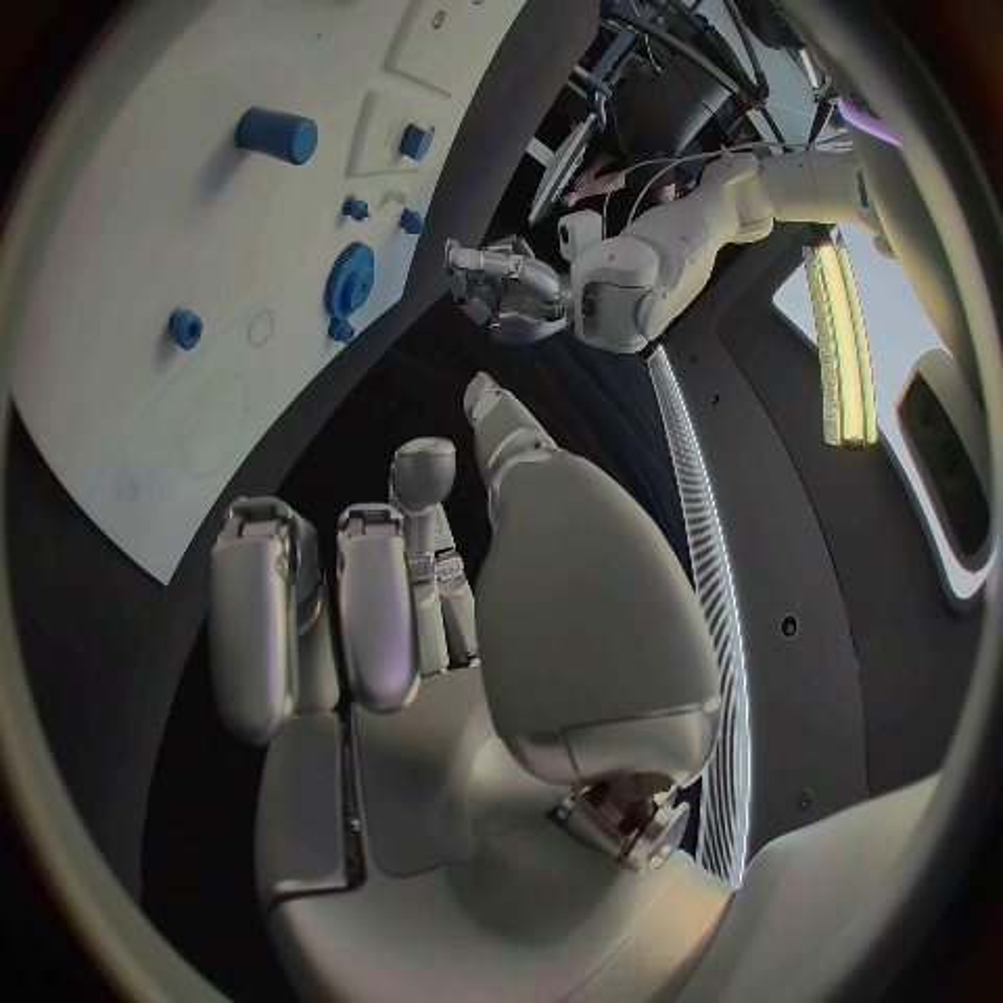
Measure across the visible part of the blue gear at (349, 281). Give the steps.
Real span ≈ 6.1 cm
Endpoints: (332, 318), (367, 247)
Apparent span = √((367 − 332)² + (318 − 247)²) = 79 px
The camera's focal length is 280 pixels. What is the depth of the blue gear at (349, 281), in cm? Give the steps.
Distance from the camera = focal length × real span ÷ apparent span = 280 × 6.1 ÷ 79 = 21.6 cm
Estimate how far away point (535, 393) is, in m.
1.151
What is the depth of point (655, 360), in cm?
274.4
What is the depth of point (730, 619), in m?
1.130
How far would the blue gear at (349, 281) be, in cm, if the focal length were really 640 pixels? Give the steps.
Distance from the camera = focal length × real span ÷ apparent span = 640 × 6.1 ÷ 79 = 49.4 cm
